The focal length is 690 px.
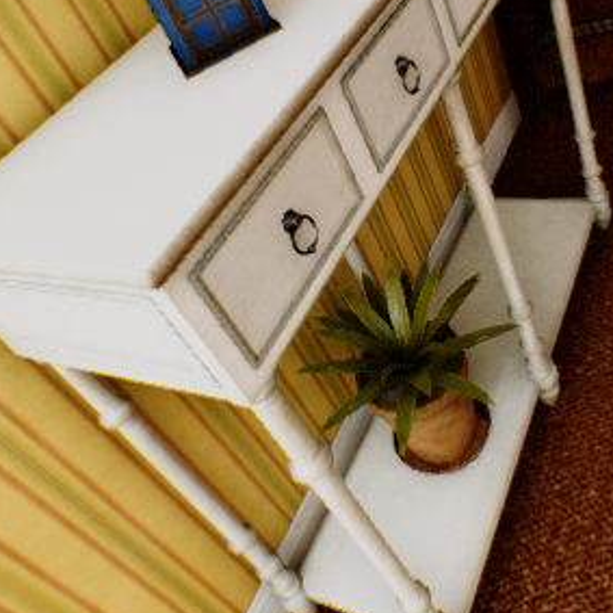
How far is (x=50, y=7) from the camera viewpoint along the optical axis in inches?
47.9

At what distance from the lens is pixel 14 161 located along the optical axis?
1.13m

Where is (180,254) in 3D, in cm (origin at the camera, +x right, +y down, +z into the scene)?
(-13, -6, 76)

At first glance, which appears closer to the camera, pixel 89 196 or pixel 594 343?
pixel 89 196

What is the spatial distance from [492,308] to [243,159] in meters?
1.50

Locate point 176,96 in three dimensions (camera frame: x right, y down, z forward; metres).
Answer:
(-0.19, -0.33, 1.06)

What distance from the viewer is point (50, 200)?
968mm

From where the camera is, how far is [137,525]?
1504mm

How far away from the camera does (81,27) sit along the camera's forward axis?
1.27 meters

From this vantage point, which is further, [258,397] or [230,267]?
[258,397]

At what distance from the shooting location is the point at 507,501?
6.12 ft

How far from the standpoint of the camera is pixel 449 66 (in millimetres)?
1259

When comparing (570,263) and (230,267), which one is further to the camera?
(570,263)

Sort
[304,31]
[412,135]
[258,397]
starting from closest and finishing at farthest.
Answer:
[258,397] < [304,31] < [412,135]

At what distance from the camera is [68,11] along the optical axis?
1.24m

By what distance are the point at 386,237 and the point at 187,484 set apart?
103 centimetres

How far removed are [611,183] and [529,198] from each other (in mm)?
312

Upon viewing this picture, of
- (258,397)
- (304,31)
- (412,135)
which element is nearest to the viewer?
(258,397)

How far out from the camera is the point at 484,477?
1.79 metres

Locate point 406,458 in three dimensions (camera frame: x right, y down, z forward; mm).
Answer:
(283, 408, 1934)

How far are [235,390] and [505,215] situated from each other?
70.3 inches

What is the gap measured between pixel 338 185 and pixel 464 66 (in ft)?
5.85

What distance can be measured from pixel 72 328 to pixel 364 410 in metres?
1.27
